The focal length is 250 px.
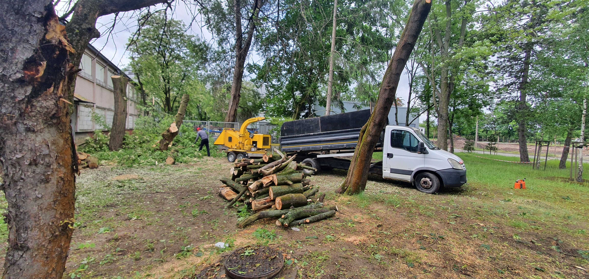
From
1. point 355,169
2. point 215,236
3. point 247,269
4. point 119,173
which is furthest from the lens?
point 119,173

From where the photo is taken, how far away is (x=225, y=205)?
5.66 metres

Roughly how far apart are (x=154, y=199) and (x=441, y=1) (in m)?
17.3

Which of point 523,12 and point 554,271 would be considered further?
point 523,12

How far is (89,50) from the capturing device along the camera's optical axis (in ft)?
47.0

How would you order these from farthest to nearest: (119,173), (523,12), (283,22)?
1. (523,12)
2. (119,173)
3. (283,22)

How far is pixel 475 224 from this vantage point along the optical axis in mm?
4668

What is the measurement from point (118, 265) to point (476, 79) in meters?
20.5

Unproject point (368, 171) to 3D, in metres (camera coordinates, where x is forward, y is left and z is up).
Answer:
(6.75, -2.01, -0.88)

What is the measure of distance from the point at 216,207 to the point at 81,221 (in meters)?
2.31

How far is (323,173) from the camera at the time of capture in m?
10.7

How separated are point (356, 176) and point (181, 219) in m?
4.05

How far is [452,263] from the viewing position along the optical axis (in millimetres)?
3232

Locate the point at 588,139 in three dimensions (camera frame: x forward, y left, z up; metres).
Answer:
(10.35, -12.25, 0.00)

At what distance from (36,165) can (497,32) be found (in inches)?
680

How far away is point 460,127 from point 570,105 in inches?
1334

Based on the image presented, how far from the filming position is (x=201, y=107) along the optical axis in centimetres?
3319

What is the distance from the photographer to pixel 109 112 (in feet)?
59.9

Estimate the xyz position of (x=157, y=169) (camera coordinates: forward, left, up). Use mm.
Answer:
(9812, 5387, -1197)

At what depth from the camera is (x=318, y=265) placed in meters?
3.11

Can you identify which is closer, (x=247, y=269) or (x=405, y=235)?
(x=247, y=269)

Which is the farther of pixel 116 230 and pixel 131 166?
pixel 131 166

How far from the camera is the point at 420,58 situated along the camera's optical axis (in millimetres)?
18703
